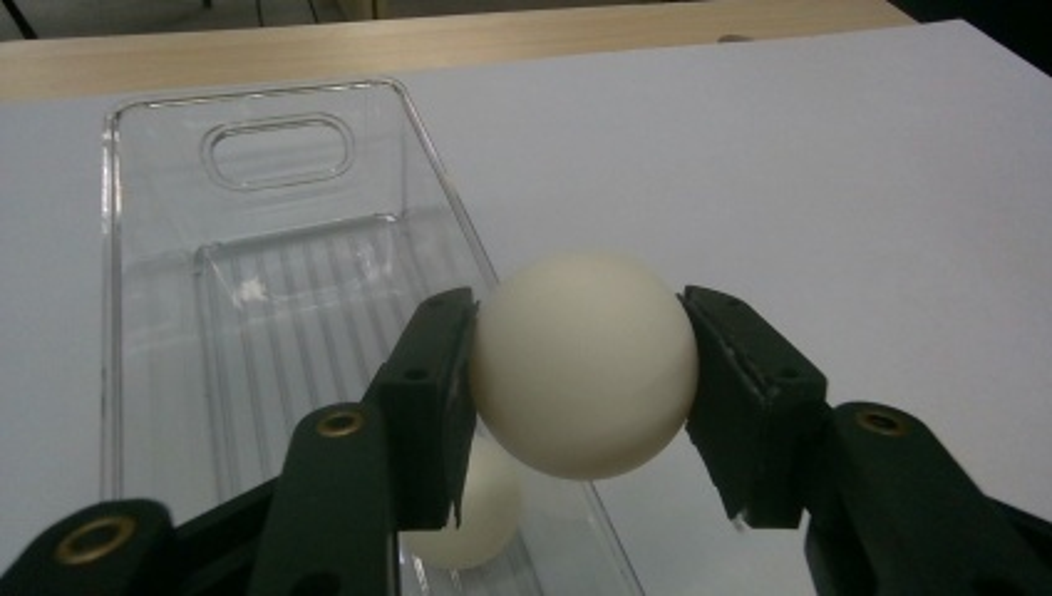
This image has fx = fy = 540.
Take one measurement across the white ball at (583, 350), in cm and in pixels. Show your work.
Actual size ≈ 3.4 cm
Opposite edges: (583, 254), (583, 478)
Apparent size = 478 - 254 = 224 px
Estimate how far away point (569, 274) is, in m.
0.077
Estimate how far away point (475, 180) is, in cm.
29.1
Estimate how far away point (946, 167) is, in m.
0.368
